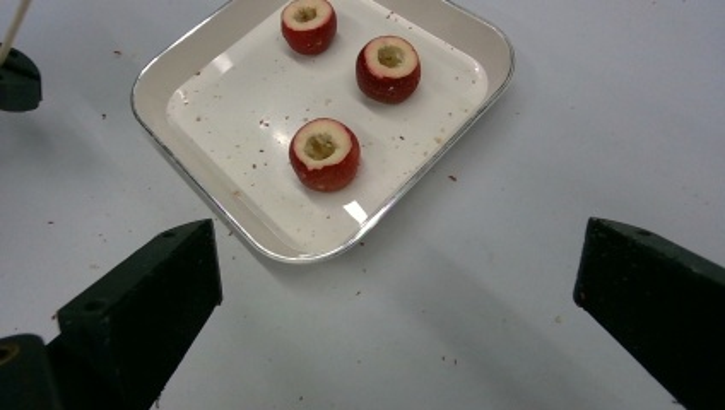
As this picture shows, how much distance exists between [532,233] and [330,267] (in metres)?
0.086

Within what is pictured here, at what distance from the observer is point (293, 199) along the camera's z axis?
17.1 cm

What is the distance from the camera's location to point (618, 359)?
0.133 metres

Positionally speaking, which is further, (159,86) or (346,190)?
(159,86)

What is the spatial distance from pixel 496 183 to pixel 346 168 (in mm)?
68

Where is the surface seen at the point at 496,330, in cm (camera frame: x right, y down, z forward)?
(5.2, 4.8, 14.2)

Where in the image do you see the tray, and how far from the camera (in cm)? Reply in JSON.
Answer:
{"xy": [231, 128], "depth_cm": 19.1}

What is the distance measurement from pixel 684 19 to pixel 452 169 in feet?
0.484

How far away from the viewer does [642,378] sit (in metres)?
0.131

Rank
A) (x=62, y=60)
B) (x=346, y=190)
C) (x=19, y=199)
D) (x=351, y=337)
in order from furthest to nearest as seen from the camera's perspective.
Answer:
(x=62, y=60), (x=19, y=199), (x=346, y=190), (x=351, y=337)

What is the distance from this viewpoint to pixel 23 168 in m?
0.200

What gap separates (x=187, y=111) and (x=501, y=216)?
0.168 metres

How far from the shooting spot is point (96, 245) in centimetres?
17.6

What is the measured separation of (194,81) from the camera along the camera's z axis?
20.8 centimetres

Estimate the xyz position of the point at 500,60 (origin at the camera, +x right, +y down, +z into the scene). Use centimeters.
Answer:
(6.6, -6.9, 17.6)

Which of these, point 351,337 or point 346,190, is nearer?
point 351,337

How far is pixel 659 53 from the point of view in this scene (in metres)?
0.183

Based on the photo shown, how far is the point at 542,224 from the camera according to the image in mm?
156
